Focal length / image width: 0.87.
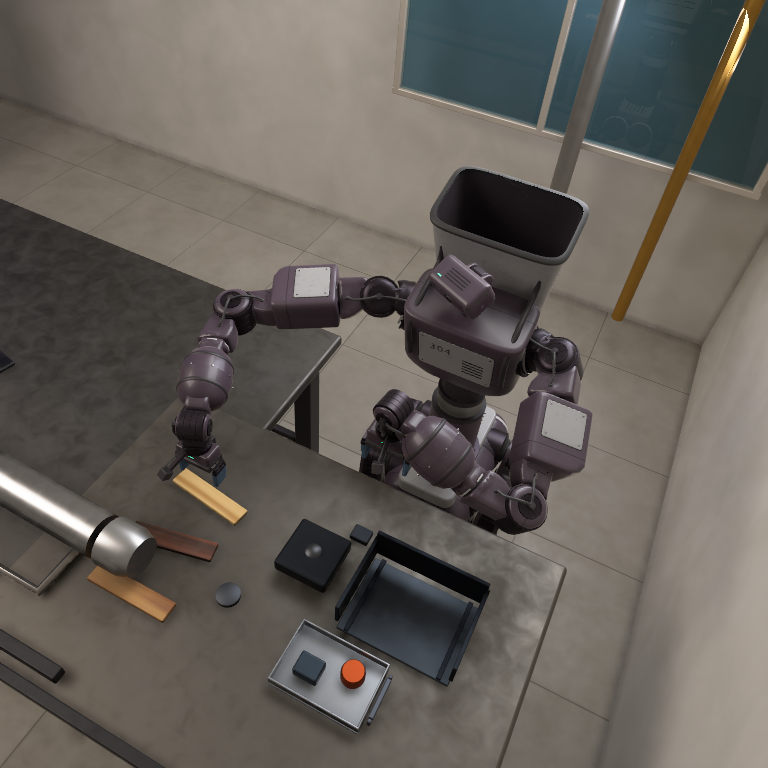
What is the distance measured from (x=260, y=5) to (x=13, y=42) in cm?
201.8

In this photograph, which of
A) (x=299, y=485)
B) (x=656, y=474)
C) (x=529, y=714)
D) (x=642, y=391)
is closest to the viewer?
(x=299, y=485)

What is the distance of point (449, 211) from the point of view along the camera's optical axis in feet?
5.595

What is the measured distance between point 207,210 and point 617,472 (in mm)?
2713

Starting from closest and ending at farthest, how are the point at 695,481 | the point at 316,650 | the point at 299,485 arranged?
the point at 316,650 < the point at 299,485 < the point at 695,481

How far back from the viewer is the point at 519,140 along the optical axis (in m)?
3.240

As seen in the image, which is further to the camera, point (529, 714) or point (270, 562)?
point (529, 714)

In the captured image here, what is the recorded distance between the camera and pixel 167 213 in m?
3.948

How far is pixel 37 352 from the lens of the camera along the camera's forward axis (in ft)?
6.794

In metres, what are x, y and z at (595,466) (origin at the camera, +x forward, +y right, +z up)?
(2.918, 0.913, -0.356)

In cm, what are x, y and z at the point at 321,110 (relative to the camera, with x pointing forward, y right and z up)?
(363.0, -33.5, 146.8)

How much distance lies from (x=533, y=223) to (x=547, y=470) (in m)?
0.645

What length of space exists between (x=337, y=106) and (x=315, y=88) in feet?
0.482

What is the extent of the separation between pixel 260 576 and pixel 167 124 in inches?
136.33

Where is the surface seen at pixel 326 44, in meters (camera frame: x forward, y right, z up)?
(3.371, -0.287, 1.692)

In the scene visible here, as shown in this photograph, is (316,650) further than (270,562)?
No

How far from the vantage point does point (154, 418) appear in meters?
1.932

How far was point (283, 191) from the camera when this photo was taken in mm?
4121

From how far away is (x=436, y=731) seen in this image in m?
1.423

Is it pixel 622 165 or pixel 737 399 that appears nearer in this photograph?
pixel 737 399

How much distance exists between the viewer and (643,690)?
196.6cm

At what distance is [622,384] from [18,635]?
2.703 m

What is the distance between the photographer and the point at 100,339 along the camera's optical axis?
2.128 meters
